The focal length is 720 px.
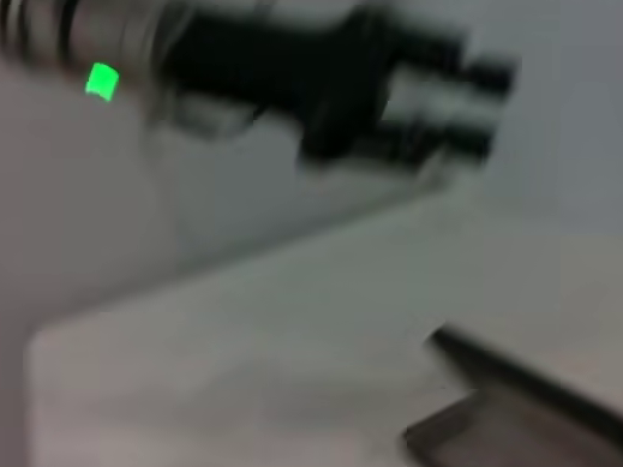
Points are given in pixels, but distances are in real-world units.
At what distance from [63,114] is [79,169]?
0.222 feet

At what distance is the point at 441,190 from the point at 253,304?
37.4cm

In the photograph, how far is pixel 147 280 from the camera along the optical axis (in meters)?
0.951

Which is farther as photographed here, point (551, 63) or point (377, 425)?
point (551, 63)

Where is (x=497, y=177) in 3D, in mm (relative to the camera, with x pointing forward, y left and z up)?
(921, -238, 72)

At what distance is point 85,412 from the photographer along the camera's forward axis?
0.660m

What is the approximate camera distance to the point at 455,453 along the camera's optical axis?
0.489 meters

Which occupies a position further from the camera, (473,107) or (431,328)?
(473,107)

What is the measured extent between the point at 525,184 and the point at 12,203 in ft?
1.982

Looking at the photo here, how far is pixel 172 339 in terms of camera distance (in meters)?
0.762

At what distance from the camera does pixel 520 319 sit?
25.24 inches

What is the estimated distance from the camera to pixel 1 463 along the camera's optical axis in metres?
0.961

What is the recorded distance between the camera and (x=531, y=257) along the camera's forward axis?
75.8 centimetres

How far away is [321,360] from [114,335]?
0.273 meters

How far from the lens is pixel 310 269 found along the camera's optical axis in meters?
0.860

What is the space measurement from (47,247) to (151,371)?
0.276 metres

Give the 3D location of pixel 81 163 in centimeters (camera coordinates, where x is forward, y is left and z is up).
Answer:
(87.8, 27.3, 8.3)

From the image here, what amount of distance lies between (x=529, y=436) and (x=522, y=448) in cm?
1.0

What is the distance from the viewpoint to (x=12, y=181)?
85.6cm

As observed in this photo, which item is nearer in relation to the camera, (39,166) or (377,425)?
(377,425)

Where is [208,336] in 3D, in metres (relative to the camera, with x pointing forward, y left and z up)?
(0.749, 0.105, -0.105)
